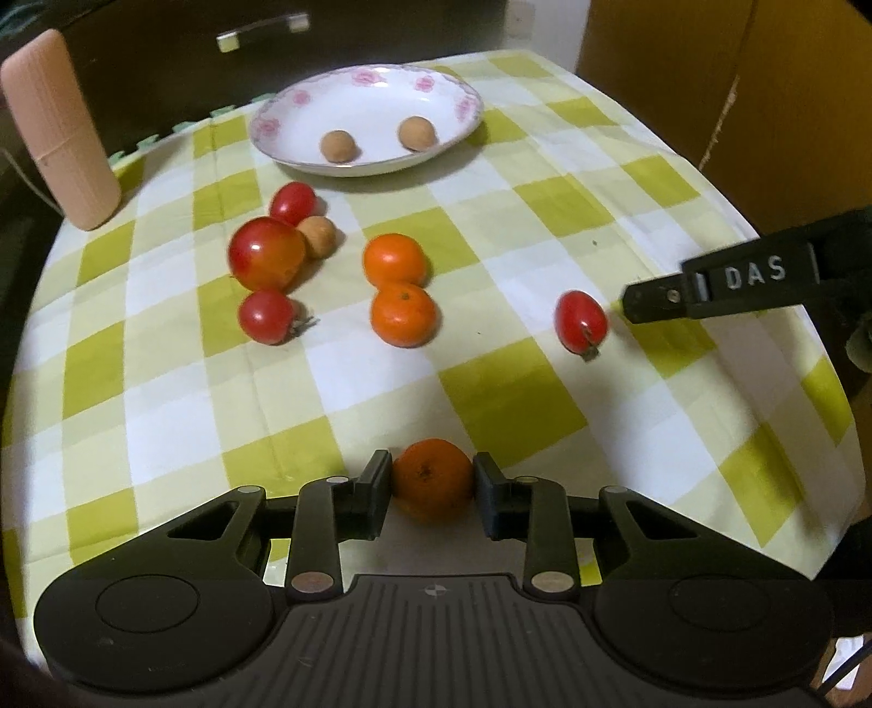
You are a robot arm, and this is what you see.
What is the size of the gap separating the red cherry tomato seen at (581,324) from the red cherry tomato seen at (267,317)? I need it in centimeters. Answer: 13 cm
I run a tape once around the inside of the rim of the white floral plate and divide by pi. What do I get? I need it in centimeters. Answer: 17 cm
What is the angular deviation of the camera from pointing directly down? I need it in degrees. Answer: 30°
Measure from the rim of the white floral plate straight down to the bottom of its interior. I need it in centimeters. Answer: 3 cm
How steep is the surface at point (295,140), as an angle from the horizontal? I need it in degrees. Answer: 17°
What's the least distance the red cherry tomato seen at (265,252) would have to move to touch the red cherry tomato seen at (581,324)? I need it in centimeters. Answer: 13 cm
